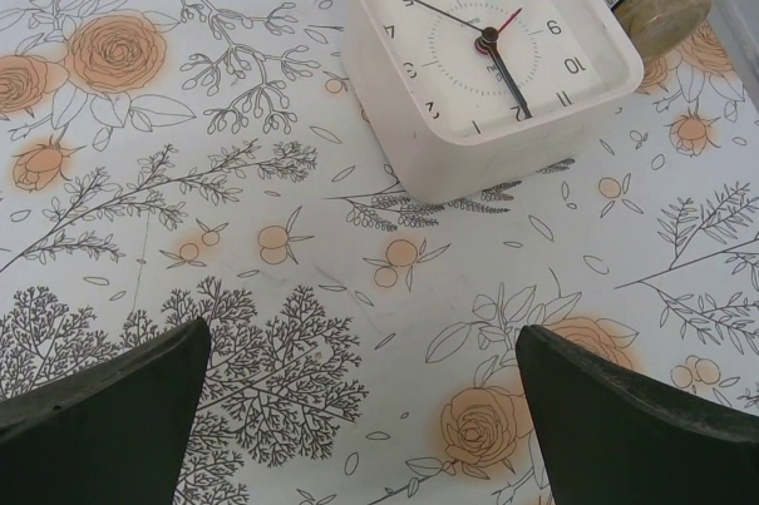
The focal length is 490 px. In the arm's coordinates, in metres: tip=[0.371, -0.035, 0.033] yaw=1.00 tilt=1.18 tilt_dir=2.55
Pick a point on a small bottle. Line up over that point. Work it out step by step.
Small bottle: at (659, 8)
Where the gripper would land: (359, 348)
Offset right in the picture ≈ 0.110 m
Offset up in the picture ≈ 0.123 m
Picture right, in the arm's axes = (cos(yaw), sin(yaw)) = (cos(1.00), sin(1.00)) = (0.540, 0.841)
Picture up, in the arm's axes = (-sin(yaw), cos(yaw)) = (-0.841, 0.540)
Move = offset right * picture right + offset up * picture up = 0.110 * (0.540, 0.841) + 0.123 * (-0.841, 0.540) = (-0.044, 0.159) m
Target = tip + move = (0.371, -0.035) + (-0.044, 0.159) = (0.327, 0.124) m
Distance to move = sqrt((-0.044)^2 + 0.159^2) = 0.165 m
Lined up before moving (within 0.02 m)? 0.165 >= 0.02, so no
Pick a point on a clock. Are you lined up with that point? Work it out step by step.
Clock: at (483, 74)
Where the gripper would land: (359, 348)
Offset right in the picture ≈ 0.042 m
Offset up in the picture ≈ 0.091 m
Picture right, in the arm's axes = (cos(yaw), sin(yaw)) = (cos(1.00), sin(1.00)) = (0.540, 0.841)
Picture up, in the arm's axes = (-sin(yaw), cos(yaw)) = (-0.841, 0.540)
Move = offset right * picture right + offset up * picture up = 0.042 * (0.540, 0.841) + 0.091 * (-0.841, 0.540) = (-0.054, 0.084) m
Target = tip + move = (0.371, -0.035) + (-0.054, 0.084) = (0.317, 0.049) m
Distance to move = sqrt((-0.054)^2 + 0.084^2) = 0.100 m
Lined up (within 0.02 m)? 0.100 >= 0.02, so no
